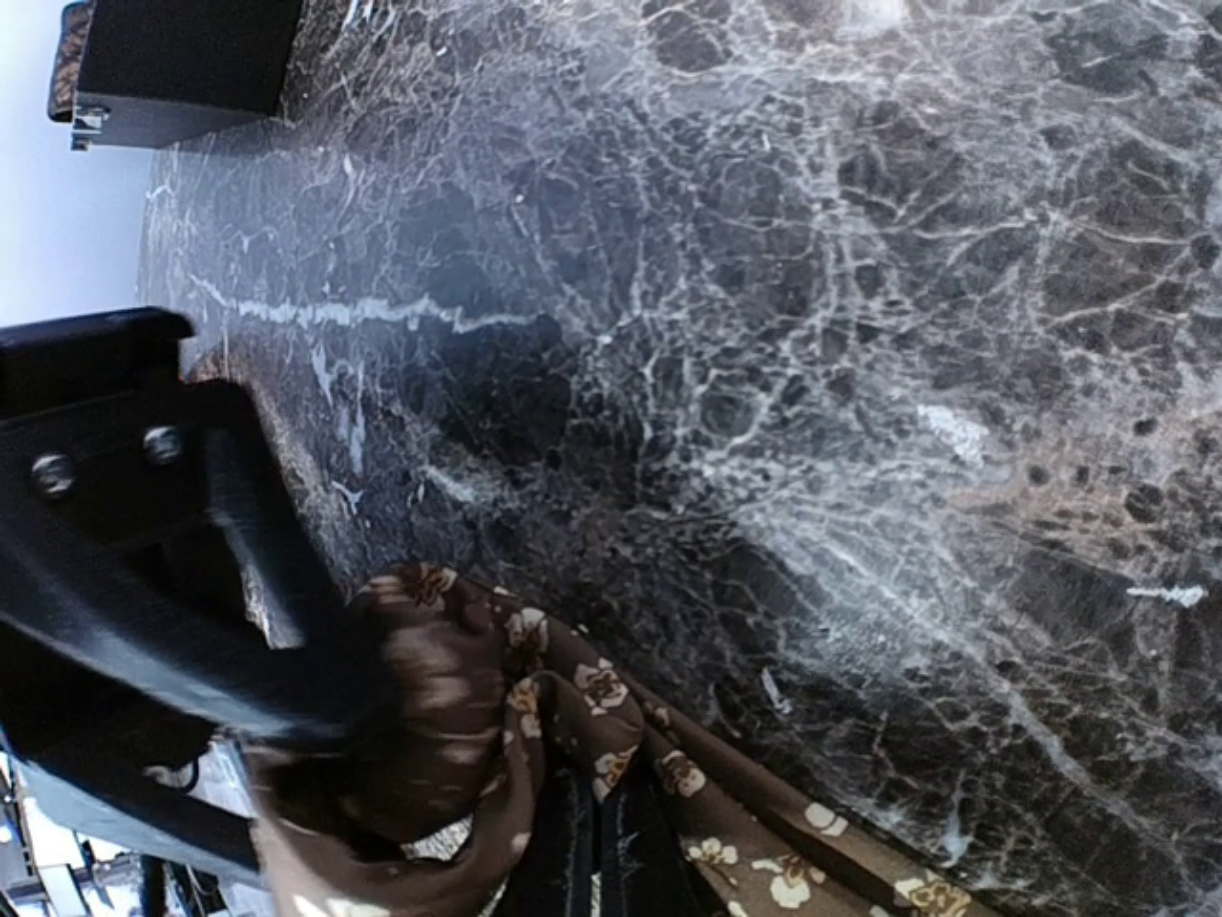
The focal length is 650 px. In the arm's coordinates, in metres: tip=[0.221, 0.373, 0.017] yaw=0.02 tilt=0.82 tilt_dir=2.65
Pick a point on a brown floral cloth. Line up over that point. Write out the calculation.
Brown floral cloth: at (499, 679)
Spot straight below the gripper: (595, 791)
Error right in the picture ~ -0.013 m
Error up in the picture ~ 0.019 m
Picture right, in the arm's axes = (cos(yaw), sin(yaw)) = (cos(0.02), sin(0.02)) = (1.000, 0.020)
Picture up, in the arm's axes = (-sin(yaw), cos(yaw)) = (-0.020, 1.000)
Move = error right * picture right + error up * picture up = -0.013 * (1.000, 0.020) + 0.019 * (-0.020, 1.000) = (-0.013, 0.019) m
New position = tip + move = (0.221, 0.373) + (-0.013, 0.019) = (0.208, 0.392) m
Length of the move = sqrt((-0.013)**2 + 0.019**2) = 0.023 m
Lined up before moving (within 0.02 m)? 0.023 >= 0.02, so no
